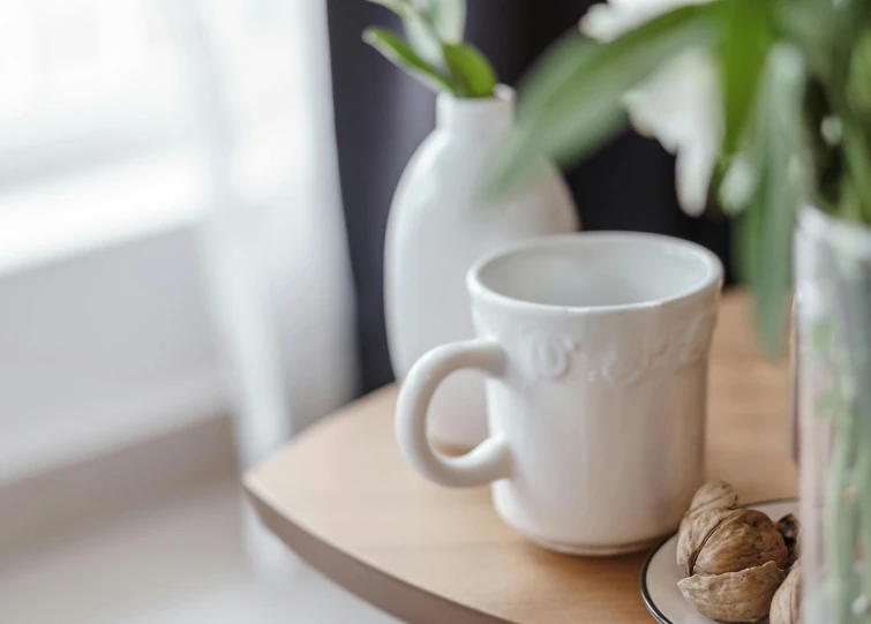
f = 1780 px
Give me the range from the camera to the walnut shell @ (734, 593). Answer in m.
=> Maybe 0.574m.
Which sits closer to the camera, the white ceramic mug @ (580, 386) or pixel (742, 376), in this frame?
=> It's the white ceramic mug @ (580, 386).
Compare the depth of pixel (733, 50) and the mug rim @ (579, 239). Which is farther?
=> It would be the mug rim @ (579, 239).
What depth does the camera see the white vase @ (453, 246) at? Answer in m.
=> I'd say 0.725m.
